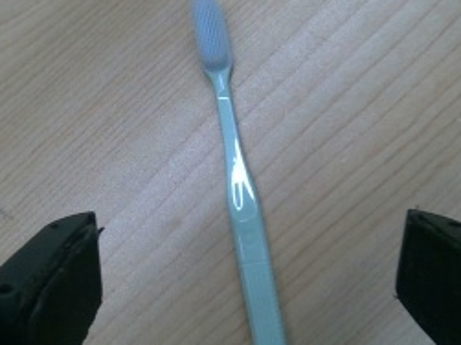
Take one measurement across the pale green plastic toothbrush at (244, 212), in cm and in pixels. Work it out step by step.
True span ≈ 1.2 cm
Opposite edges: (230, 215), (260, 209)
Span in pixels = √((260 − 230)² + (215 − 209)²) = 31 px
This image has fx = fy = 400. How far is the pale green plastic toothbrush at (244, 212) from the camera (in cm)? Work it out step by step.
Depth = focal length × true span / span in pixels = 400 × 1.2 / 31 = 15.5 cm
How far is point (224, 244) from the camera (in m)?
0.16
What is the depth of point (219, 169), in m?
0.16
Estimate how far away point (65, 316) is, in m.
0.08
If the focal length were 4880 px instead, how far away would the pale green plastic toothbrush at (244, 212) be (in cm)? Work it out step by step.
Depth = focal length × true span / span in pixels = 4880 × 1.2 / 31 = 188.9 cm
